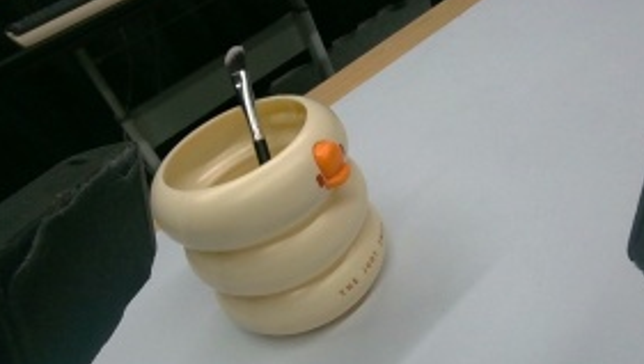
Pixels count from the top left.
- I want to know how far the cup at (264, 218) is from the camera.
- 22.1 cm from the camera.
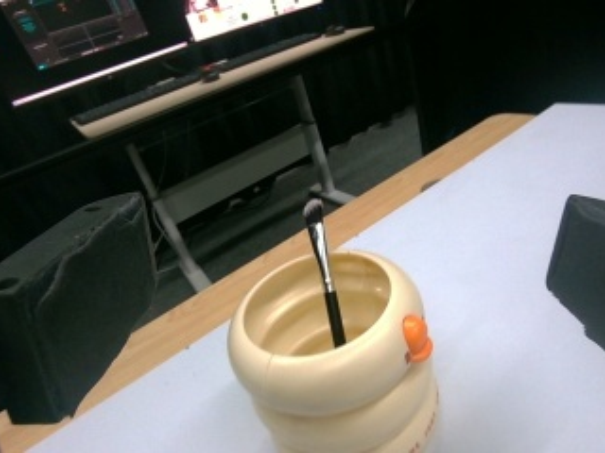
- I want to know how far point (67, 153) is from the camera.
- 93.2 cm from the camera.
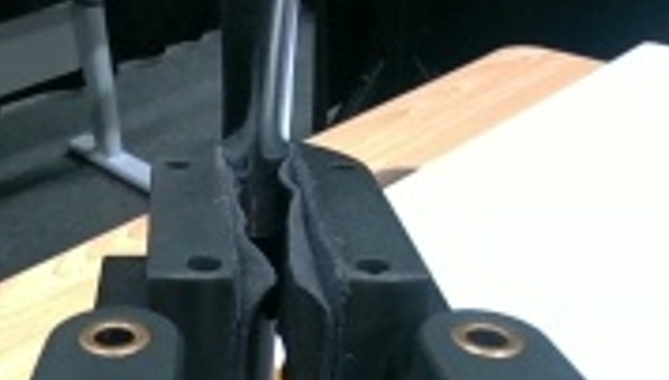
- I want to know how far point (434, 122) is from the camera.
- 55.4 cm from the camera.
